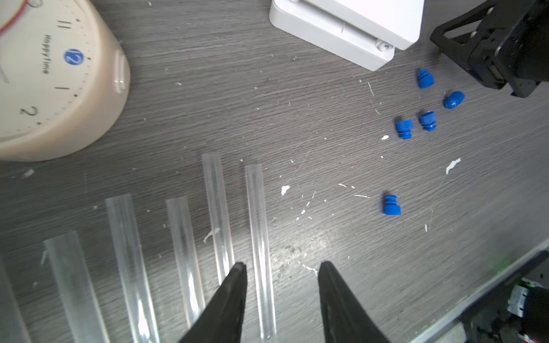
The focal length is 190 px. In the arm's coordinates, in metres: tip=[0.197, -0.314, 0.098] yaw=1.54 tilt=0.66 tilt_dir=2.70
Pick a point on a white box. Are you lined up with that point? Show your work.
White box: pixel (350, 29)
Spot straight below the gripper: (249, 237)
Error right in the picture: about 0.095 m
Error up in the picture: about 0.192 m
Picture right, in the arm's axes = (cos(yaw), sin(yaw)) = (cos(1.54), sin(1.54)) = (0.031, 1.000)
Picture up, in the arm's axes = (-sin(yaw), cos(yaw)) = (-1.000, 0.031)
Move = error right * picture right + error up * picture up = 0.095 * (0.031, 1.000) + 0.192 * (-1.000, 0.031) = (-0.189, 0.101) m
Target = tip + move = (0.197, -0.314) + (-0.189, 0.101) = (0.008, -0.213) m
Distance to move = sqrt((-0.189)^2 + 0.101^2) = 0.214 m
Lined up (within 0.02 m)? 0.214 >= 0.02, so no
